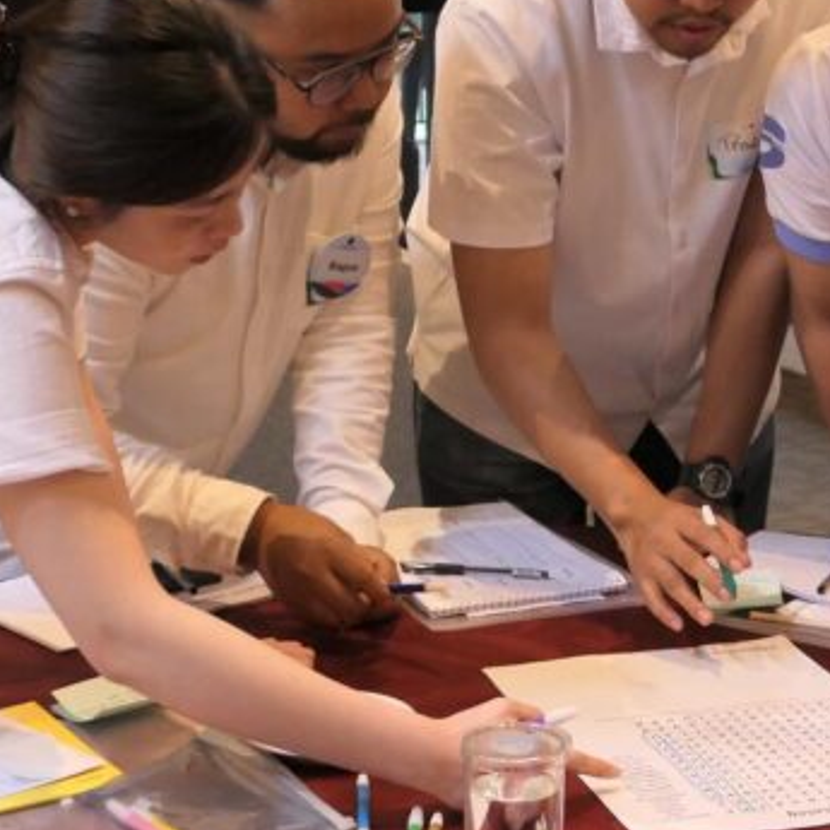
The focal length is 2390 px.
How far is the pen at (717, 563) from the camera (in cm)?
230.0
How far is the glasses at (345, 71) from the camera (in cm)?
222.7
